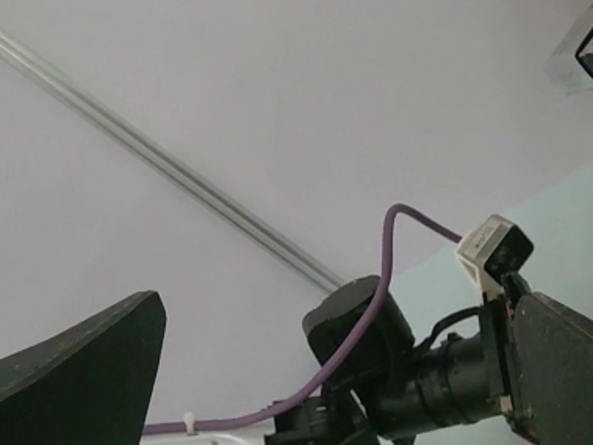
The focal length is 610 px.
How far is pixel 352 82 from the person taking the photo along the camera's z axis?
0.820 meters

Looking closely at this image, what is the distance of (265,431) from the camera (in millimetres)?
435

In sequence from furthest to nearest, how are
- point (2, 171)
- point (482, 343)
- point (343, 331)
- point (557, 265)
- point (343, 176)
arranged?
point (2, 171), point (343, 176), point (557, 265), point (343, 331), point (482, 343)

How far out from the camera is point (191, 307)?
1.058 m

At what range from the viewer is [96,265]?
3.383 ft

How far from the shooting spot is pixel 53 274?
998 mm

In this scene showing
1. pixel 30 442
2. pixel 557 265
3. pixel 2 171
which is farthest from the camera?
pixel 2 171

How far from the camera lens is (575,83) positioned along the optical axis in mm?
513

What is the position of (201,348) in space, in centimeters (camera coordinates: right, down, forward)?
(-15.7, 21.9, 103.0)

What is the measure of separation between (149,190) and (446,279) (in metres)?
0.574

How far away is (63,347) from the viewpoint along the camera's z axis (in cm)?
10.4

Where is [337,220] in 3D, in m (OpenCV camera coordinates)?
(0.078, 0.001, 1.041)

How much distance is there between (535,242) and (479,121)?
0.172m

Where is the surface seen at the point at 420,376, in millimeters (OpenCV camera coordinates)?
(88, 109, 405)

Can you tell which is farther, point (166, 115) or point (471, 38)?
point (166, 115)

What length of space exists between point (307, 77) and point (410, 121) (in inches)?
6.30

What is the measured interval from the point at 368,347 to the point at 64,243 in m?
0.759

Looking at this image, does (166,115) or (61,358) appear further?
(166,115)

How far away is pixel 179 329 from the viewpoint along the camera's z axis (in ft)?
3.378

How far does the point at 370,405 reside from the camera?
42.1 centimetres

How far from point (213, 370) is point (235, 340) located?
69 mm

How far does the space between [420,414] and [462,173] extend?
19.73 inches

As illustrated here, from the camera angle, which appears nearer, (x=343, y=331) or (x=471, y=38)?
(x=343, y=331)
